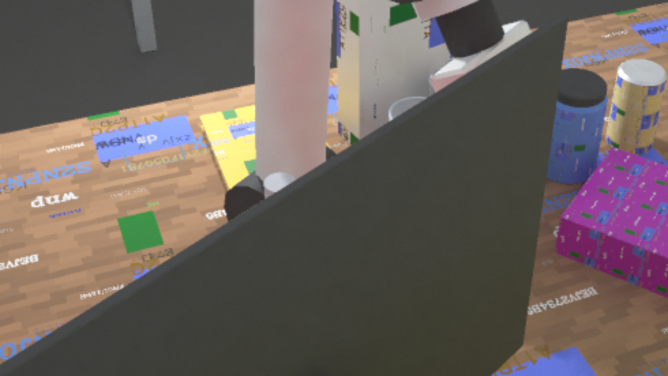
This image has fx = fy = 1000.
### I need to know: is the jar at [577, 126] over 3000 mm from the camera? (yes/no)
No.

### Going by depth from the camera, is the can at [635, 105] the nearer one relative to the surface at [173, 86]? (yes/no)
Yes.

### In this picture, how far from the camera is the surface at [481, 361] in millimetres?
919 mm.

### Which is the more distant of the surface at [665, 290] and the surface at [368, 131]?
The surface at [368, 131].

